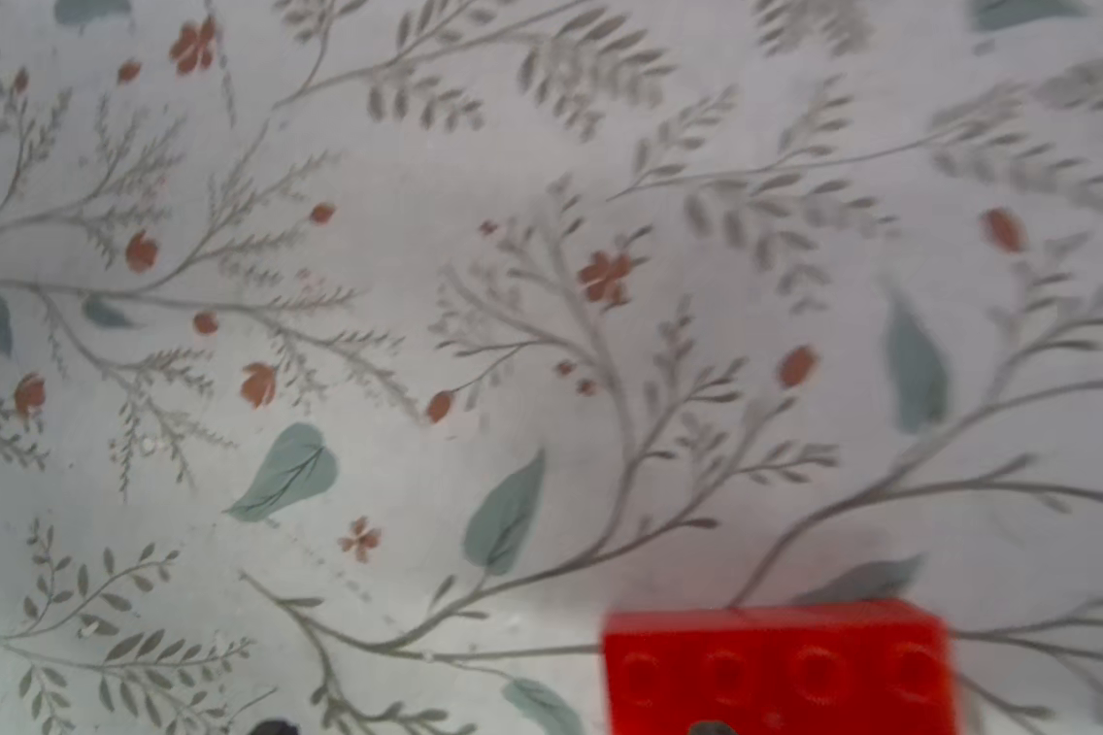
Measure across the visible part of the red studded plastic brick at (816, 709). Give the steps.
Real size ≈ 6.0 cm
Opposite edges: (612, 719), (953, 703)
Size in the image = √((953 − 612)² + (719 − 703)²) = 341 px
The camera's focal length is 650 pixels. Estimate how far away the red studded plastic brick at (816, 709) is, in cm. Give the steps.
Distance = focal length × real size ÷ size in the image = 650 × 6.0 ÷ 341 = 11.4 cm
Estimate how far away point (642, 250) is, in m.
0.160
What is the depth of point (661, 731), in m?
0.125
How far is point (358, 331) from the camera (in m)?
0.175
